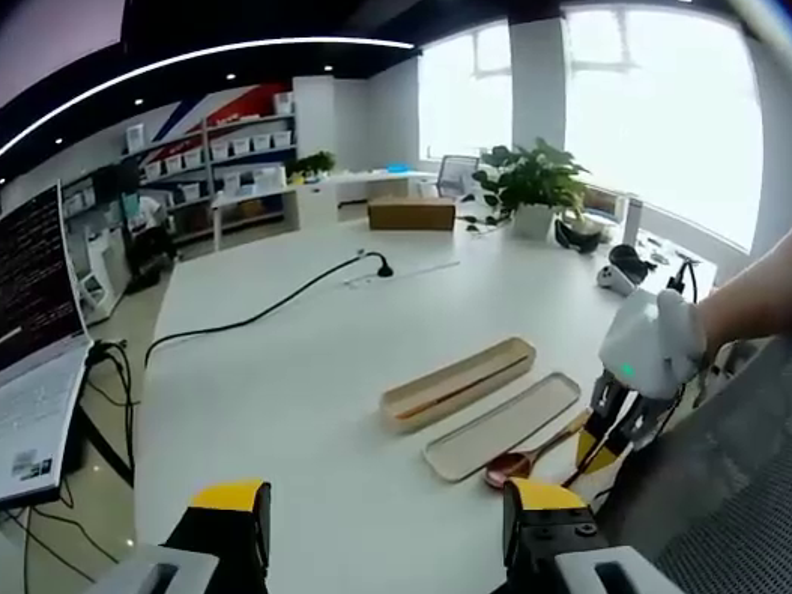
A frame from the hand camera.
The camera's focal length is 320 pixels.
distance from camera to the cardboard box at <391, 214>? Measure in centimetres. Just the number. 100.7
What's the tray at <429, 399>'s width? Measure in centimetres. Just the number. 5.5
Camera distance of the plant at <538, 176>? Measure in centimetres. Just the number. 87.3
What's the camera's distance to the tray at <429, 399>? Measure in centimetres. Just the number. 37.4
